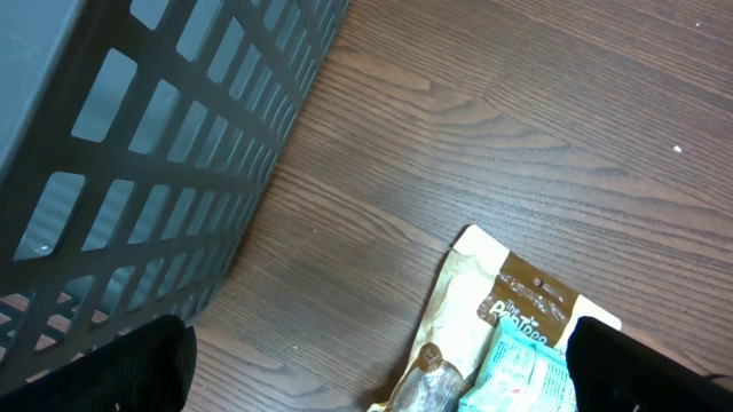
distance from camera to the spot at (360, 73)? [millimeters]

The camera is 336 millimeters from the spot at (360, 73).

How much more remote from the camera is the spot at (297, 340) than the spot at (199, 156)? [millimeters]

The spot at (297, 340) is 149 millimeters farther back.

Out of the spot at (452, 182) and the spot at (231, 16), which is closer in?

The spot at (231, 16) is closest.

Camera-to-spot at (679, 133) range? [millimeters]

Roughly 317 millimeters from the viewpoint.

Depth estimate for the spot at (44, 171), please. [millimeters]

Close to 99 millimeters.

